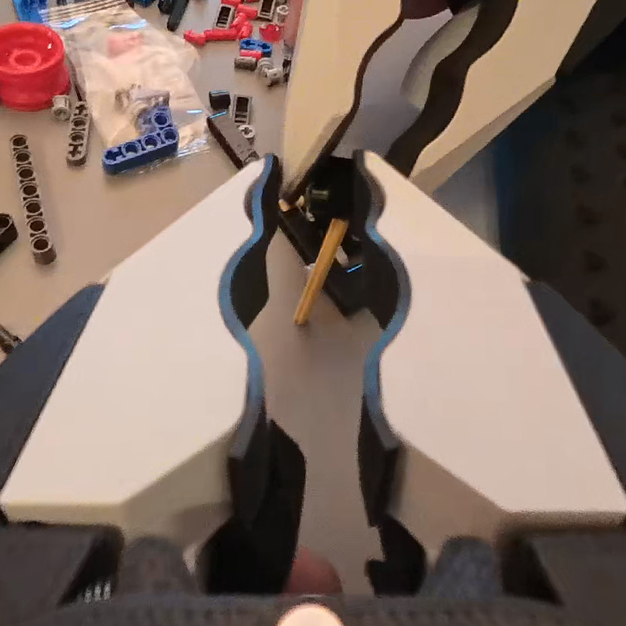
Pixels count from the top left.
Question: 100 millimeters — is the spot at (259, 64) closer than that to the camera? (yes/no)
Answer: No.

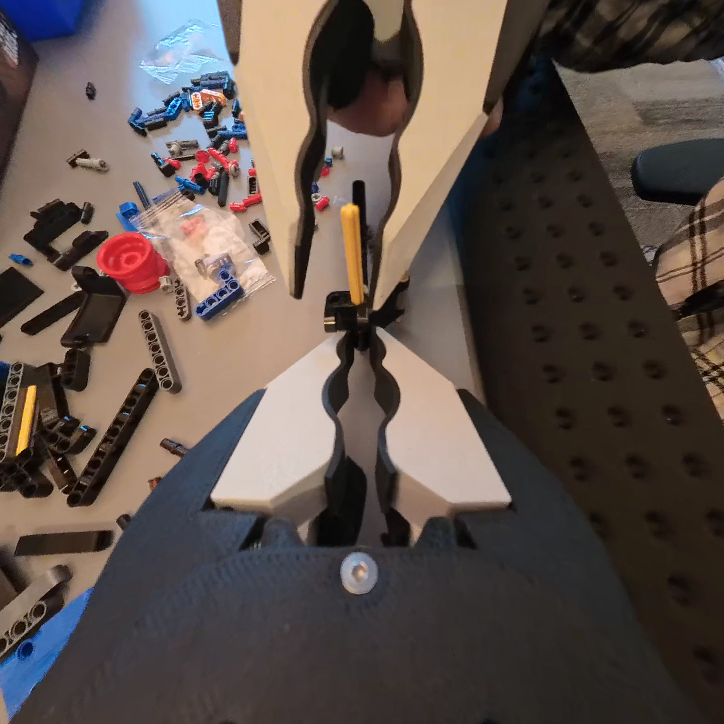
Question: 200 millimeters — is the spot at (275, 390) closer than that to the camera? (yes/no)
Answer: Yes.

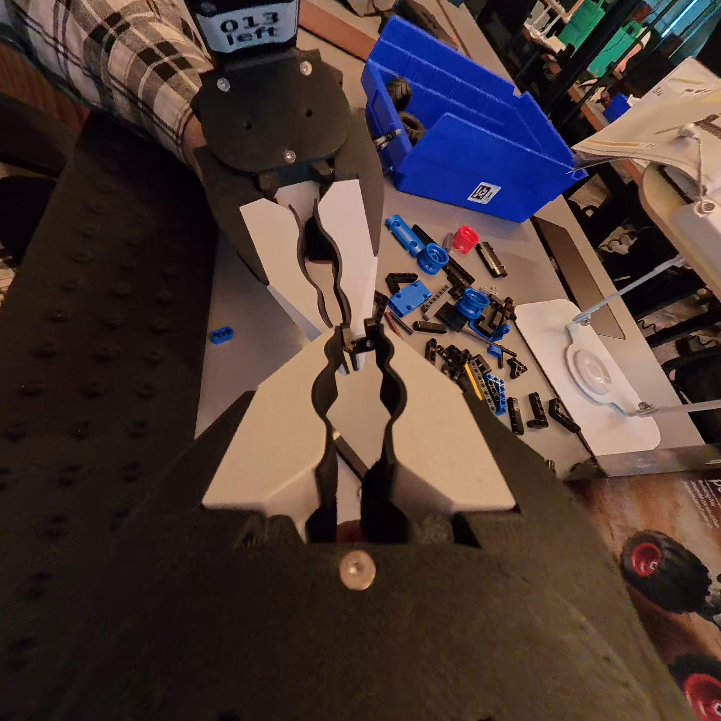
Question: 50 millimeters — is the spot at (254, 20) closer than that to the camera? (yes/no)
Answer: No.

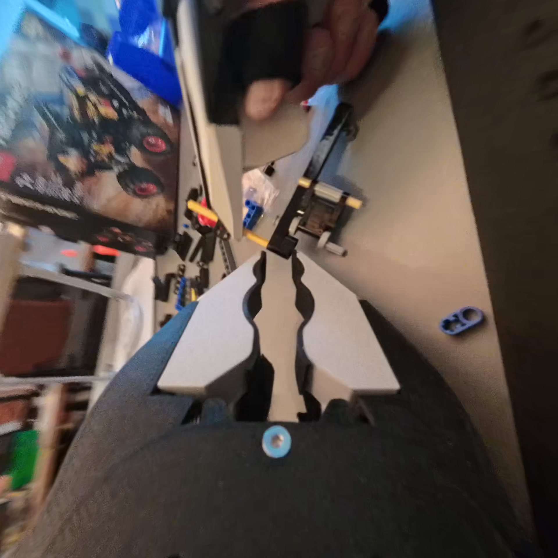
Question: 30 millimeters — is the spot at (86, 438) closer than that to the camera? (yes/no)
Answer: No.

